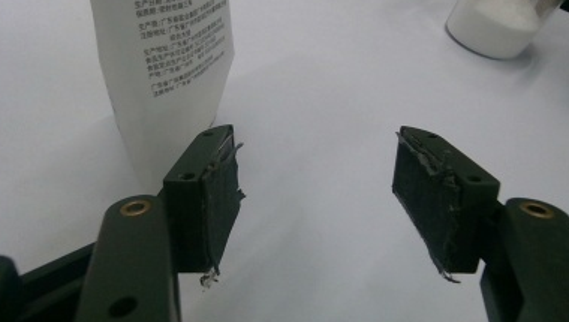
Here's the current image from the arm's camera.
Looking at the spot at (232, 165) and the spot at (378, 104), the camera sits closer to the spot at (232, 165).
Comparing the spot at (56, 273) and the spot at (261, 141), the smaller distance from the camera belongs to the spot at (56, 273).
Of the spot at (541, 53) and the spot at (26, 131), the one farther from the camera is the spot at (541, 53).
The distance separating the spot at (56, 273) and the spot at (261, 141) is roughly 13 cm.
